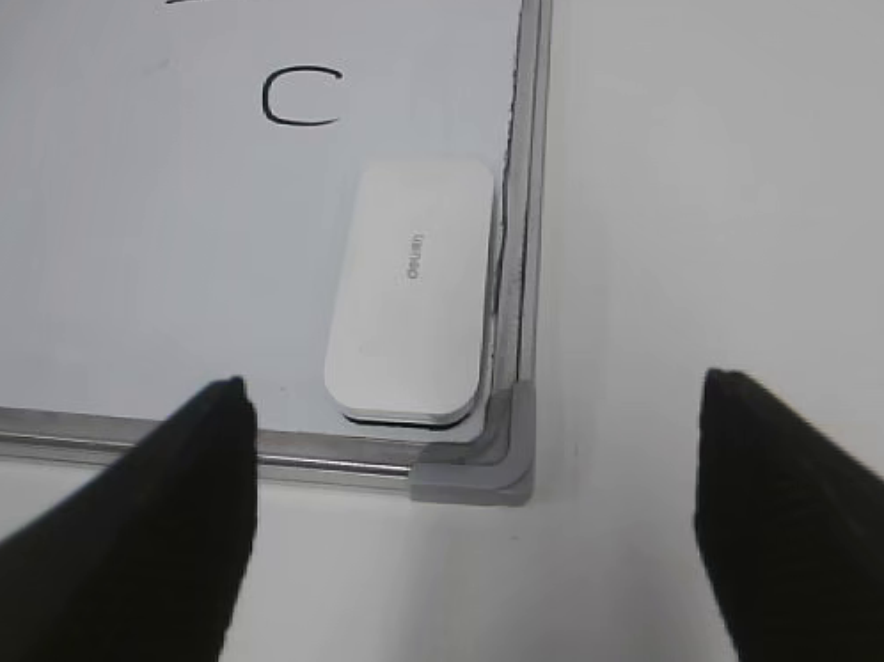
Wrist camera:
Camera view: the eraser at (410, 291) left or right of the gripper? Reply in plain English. Should be left.
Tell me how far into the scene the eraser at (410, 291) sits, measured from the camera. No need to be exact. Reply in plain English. I'd say 36 cm.
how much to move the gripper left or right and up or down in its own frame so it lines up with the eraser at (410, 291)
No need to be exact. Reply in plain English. Move the gripper 2 cm to the left and 9 cm down.
